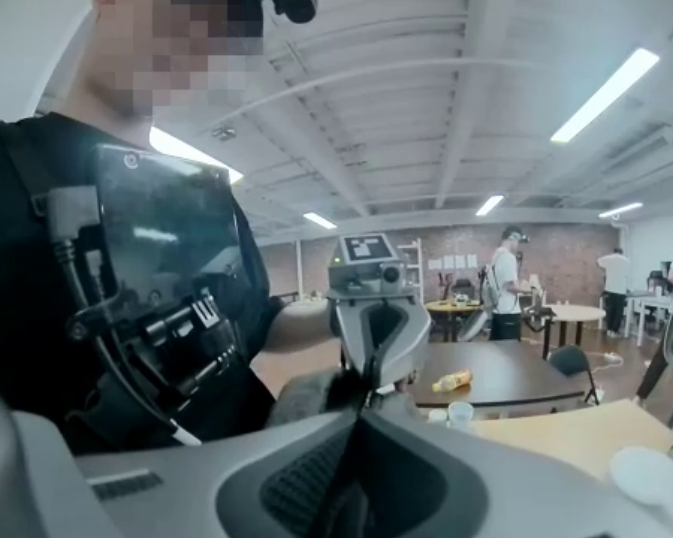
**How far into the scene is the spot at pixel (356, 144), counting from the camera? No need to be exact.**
9 feet.

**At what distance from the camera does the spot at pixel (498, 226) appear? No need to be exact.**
13 feet.

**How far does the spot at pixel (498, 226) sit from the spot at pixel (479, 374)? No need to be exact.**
14 feet.

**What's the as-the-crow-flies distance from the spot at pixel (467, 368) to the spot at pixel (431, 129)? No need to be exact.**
9 feet.

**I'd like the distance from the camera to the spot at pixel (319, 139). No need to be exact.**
9 feet.

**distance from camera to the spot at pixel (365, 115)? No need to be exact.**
8 feet.

